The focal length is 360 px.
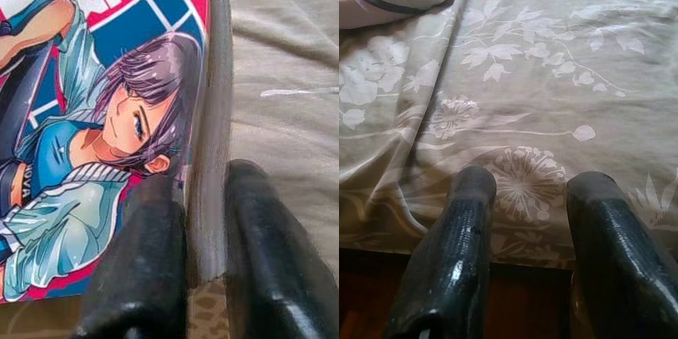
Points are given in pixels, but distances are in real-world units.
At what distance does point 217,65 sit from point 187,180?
0.039 meters

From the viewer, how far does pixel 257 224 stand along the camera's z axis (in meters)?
0.065

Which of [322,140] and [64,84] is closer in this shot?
[64,84]

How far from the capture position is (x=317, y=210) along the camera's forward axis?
0.577 ft

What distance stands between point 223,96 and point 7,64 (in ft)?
0.417

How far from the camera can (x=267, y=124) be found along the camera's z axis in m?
0.190

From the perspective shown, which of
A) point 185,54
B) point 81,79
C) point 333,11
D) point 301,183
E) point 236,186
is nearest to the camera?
point 236,186

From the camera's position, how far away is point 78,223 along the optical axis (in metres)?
0.138

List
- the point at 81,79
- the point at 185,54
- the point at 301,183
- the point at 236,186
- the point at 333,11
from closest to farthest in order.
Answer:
the point at 236,186
the point at 185,54
the point at 81,79
the point at 301,183
the point at 333,11

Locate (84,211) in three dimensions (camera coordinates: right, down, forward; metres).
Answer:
(-0.032, 0.016, 0.137)

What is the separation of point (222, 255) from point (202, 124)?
37 millimetres

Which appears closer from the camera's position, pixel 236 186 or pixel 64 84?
pixel 236 186

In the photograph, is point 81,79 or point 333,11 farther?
point 333,11

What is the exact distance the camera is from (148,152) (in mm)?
127

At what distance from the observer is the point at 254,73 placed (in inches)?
7.84

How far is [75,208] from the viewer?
0.140 meters

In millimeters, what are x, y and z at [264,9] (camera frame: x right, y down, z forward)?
(56, -94, 212)

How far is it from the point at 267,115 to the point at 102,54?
92 millimetres

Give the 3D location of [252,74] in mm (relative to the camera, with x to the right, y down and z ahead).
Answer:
(46, -52, 199)

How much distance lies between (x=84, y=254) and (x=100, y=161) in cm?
3.6

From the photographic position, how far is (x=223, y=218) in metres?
0.080

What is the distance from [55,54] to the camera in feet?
0.549

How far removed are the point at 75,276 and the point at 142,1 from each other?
10.9cm
